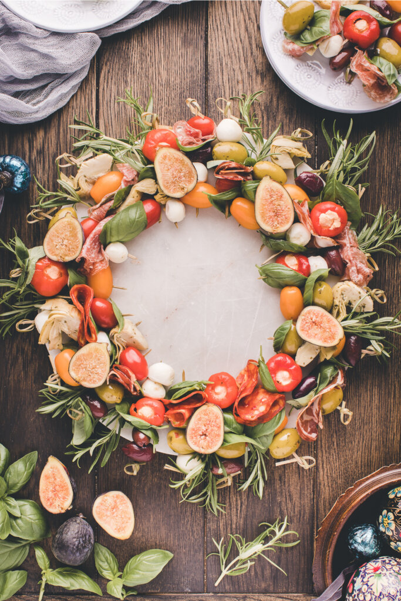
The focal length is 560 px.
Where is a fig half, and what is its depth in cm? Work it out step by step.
Position in the image: (56, 486)
Edges: (51, 455), (59, 512)
Apparent size = sqrt((59 - 51)**2 + (512 - 455)**2) = 58 px
Real size ~ 5.3 cm
Depth = focal length * real size / apparent size = 560 * 5.3 / 58 = 51.2 cm
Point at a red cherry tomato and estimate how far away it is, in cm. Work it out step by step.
Position in the image: (49, 277)
Edges: (45, 296), (53, 260)
Apparent size = sqrt((53 - 45)**2 + (296 - 260)**2) = 37 px
Real size ~ 3.1 cm
Depth = focal length * real size / apparent size = 560 * 3.1 / 37 = 46.9 cm
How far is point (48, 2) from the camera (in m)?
0.501
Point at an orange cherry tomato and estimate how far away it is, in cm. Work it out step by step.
Position in the image: (291, 302)
Edges: (290, 286), (293, 320)
Apparent size = sqrt((293 - 290)**2 + (320 - 286)**2) = 34 px
Real size ~ 3.0 cm
Depth = focal length * real size / apparent size = 560 * 3.0 / 34 = 49.4 cm
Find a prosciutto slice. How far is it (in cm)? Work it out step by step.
Position in the image: (353, 257)
Edges: (344, 228), (363, 285)
Apparent size = sqrt((363 - 344)**2 + (285 - 228)**2) = 60 px
Real size ~ 5.3 cm
Depth = focal length * real size / apparent size = 560 * 5.3 / 60 = 49.5 cm
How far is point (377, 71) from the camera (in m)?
0.472
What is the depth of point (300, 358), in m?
0.482
